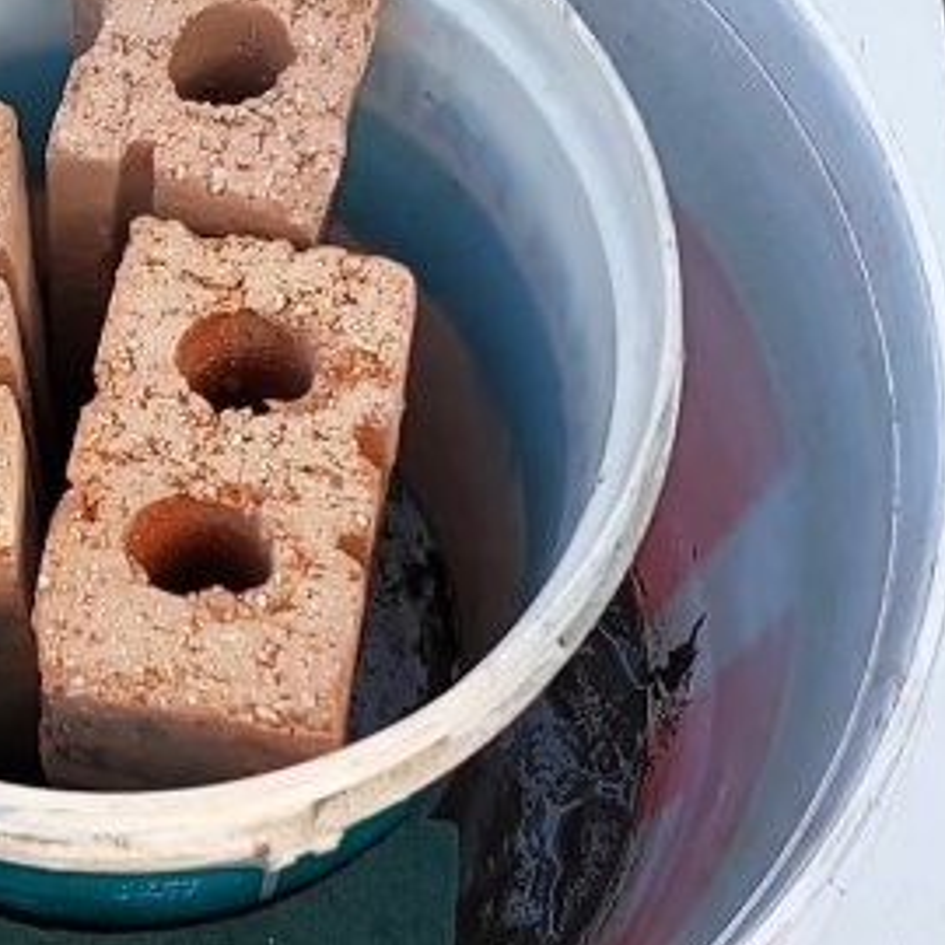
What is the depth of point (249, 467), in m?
0.86
